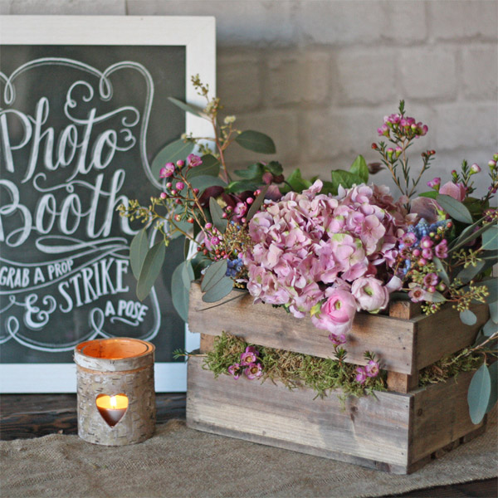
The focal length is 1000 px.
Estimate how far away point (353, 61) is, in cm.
149.4
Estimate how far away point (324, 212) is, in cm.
109.4
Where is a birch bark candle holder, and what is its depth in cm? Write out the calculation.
Location: (115, 391)
Endpoints: (114, 339), (117, 445)
Apparent size = sqrt((117 - 114)**2 + (445 - 339)**2) = 106 px
Physical size ~ 12.7 cm
Distance = focal length * physical size / apparent size = 1000 * 12.7 / 106 = 119.8 cm
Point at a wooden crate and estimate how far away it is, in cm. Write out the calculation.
Location: (326, 420)
Endpoints: (189, 370), (466, 397)
Apparent size = sqrt((466 - 189)**2 + (397 - 370)**2) = 278 px
Physical size ~ 31.9 cm
Distance = focal length * physical size / apparent size = 1000 * 31.9 / 278 = 114.7 cm
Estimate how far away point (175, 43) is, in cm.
136.1
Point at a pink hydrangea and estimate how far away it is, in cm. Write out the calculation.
Location: (324, 250)
Endpoints: (247, 288), (405, 210)
Apparent size = sqrt((405 - 247)**2 + (288 - 210)**2) = 176 px
Physical size ~ 19.2 cm
Distance = focal length * physical size / apparent size = 1000 * 19.2 / 176 = 109.1 cm
